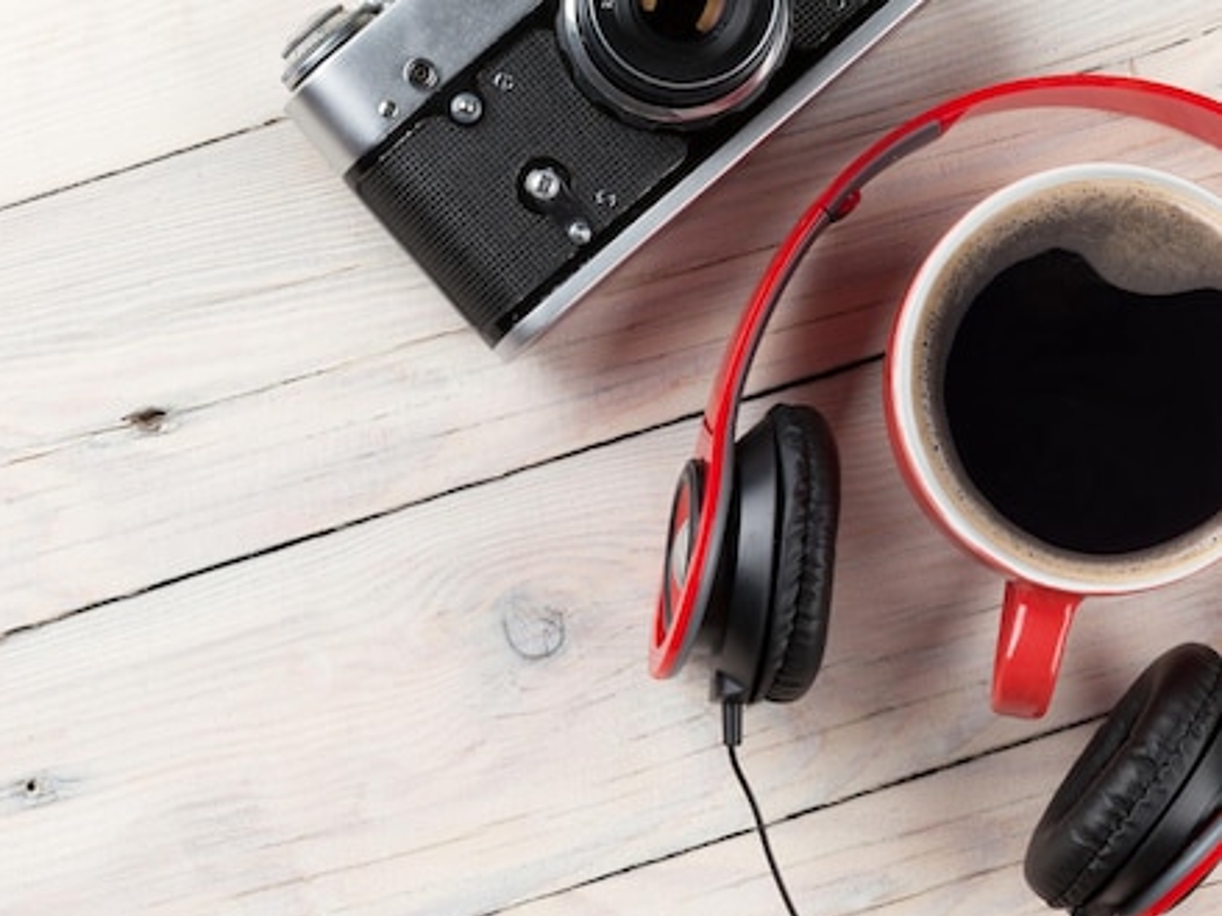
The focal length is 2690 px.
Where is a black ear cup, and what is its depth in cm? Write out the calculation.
Pixel: (778, 561)
Edge pixels: (761, 697), (797, 407)
Size in the image = √((797 − 761)² + (697 − 407)²) = 292 px
Physical size ≈ 6.9 cm
Distance from the camera = focal length × physical size ÷ size in the image = 2690 × 6.9 ÷ 292 = 63.6 cm
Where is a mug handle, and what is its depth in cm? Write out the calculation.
Pixel: (1031, 647)
Edge pixels: (1014, 716), (1045, 588)
Size in the image = √((1045 − 1014)² + (716 − 588)²) = 132 px
Physical size ≈ 3.2 cm
Distance from the camera = focal length × physical size ÷ size in the image = 2690 × 3.2 ÷ 132 = 65.2 cm
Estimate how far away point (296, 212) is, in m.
0.695
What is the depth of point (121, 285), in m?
0.697
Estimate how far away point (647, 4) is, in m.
0.639
